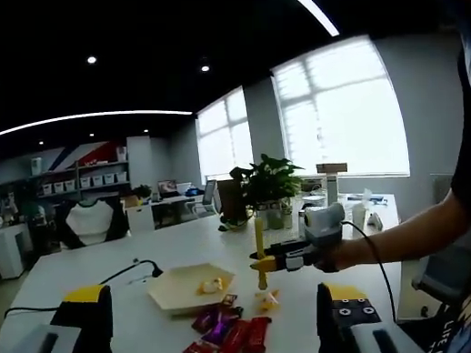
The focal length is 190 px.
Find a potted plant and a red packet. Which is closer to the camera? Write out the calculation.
Potted plant: at (269, 184), depth ≈ 89.5 cm
Red packet: at (253, 346), depth ≈ 22.9 cm
Depths: 22.9 < 89.5
Answer: red packet
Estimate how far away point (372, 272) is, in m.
0.34
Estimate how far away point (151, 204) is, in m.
2.80
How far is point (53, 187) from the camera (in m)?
3.34
